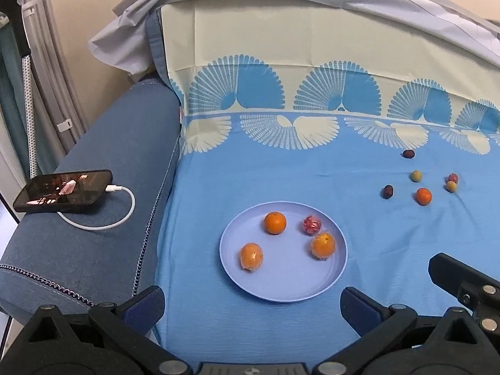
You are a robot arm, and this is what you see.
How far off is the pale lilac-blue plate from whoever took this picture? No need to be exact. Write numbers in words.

Fifteen inches.

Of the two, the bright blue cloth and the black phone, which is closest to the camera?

The black phone.

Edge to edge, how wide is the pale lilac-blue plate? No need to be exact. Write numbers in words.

Eight inches.

